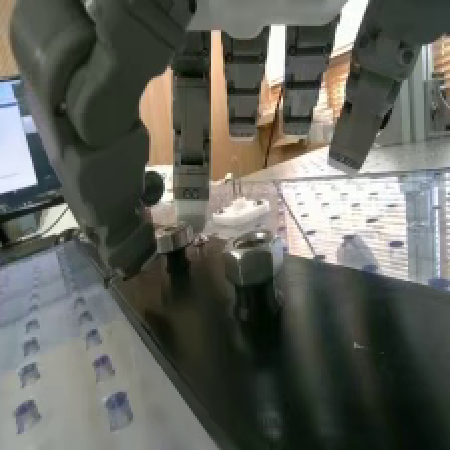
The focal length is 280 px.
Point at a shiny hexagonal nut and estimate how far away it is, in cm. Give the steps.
Pixel: (256, 258)
Edges: (223, 259), (282, 259)
Span in the image = 282 − 223 = 59 px
True span ≈ 1.9 cm
Distance from the camera = focal length × true span / span in the image = 280 × 1.9 / 59 = 9.0 cm
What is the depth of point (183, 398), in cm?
7.8
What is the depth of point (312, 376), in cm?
6.5
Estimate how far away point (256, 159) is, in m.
3.327
